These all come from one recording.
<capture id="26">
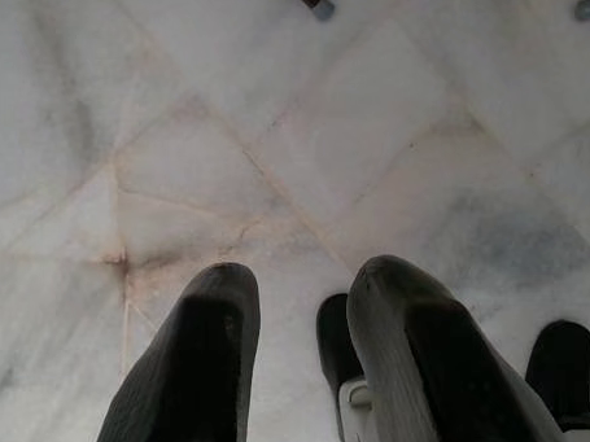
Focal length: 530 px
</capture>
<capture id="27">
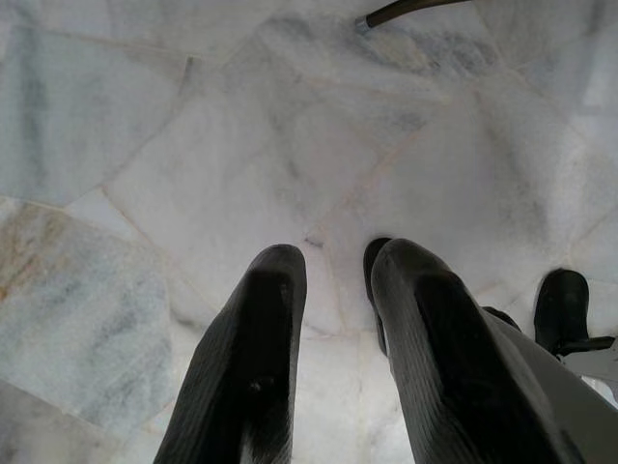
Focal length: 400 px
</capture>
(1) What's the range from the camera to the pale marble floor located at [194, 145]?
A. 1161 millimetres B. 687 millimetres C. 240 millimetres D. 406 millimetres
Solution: B
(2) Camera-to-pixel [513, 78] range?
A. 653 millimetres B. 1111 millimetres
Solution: A
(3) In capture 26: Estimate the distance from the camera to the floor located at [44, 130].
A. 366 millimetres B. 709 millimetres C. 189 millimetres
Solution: B
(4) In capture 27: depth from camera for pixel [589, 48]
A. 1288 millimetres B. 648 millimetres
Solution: B
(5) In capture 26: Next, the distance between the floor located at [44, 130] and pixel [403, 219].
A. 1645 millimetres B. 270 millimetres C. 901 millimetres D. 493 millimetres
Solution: D
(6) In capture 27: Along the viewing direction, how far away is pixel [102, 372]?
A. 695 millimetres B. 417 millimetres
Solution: A
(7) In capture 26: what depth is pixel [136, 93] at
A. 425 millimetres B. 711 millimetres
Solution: B
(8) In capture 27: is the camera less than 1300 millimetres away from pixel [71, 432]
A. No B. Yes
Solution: B
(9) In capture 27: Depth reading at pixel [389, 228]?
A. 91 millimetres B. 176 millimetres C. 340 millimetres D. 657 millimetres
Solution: D
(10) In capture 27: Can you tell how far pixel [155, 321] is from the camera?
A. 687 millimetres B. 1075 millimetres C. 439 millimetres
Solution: A
